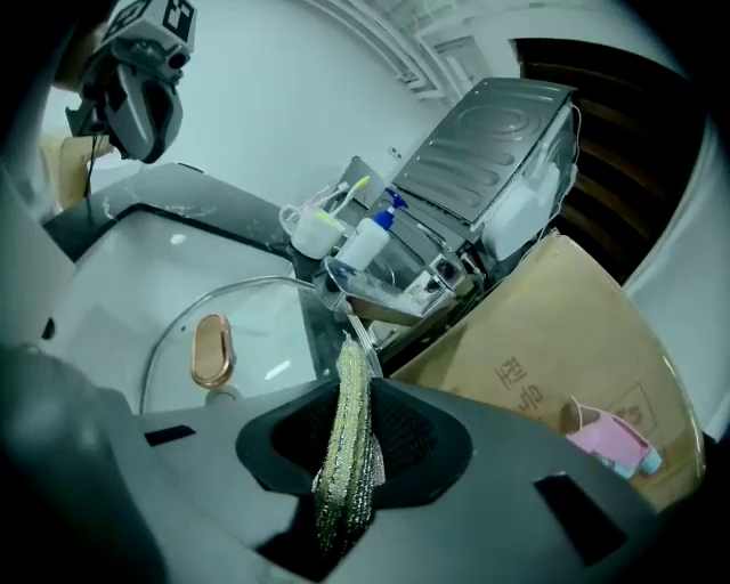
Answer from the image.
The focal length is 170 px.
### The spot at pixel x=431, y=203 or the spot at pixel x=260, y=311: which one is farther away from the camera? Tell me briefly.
Looks like the spot at pixel x=431, y=203.

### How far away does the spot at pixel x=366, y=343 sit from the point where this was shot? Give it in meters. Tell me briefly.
Somewhere near 0.200 m.

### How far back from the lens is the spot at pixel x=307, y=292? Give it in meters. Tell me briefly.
0.265 m.

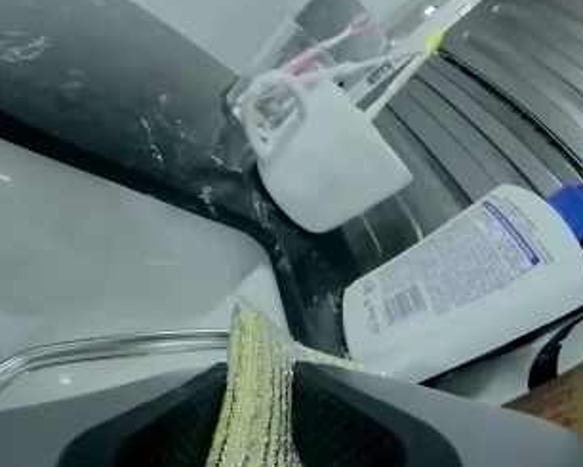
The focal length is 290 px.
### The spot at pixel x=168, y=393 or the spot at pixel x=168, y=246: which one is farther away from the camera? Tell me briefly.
Looks like the spot at pixel x=168, y=246.

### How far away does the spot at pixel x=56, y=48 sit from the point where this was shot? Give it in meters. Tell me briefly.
Somewhere near 0.119 m.

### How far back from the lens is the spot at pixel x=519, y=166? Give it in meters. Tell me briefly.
0.405 m.

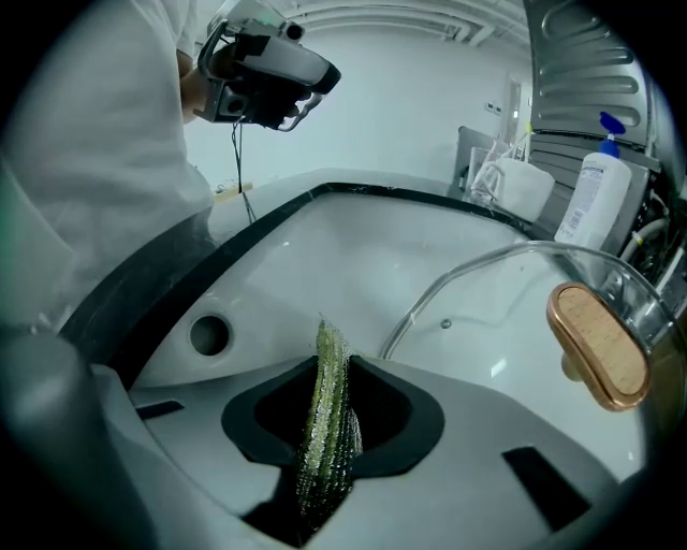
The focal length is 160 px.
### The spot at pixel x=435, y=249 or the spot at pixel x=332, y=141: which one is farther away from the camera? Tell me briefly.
Looks like the spot at pixel x=332, y=141.

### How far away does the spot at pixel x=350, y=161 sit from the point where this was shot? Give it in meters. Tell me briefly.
Somewhere near 1.612 m.

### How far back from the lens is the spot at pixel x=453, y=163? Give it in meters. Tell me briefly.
1.391 m.

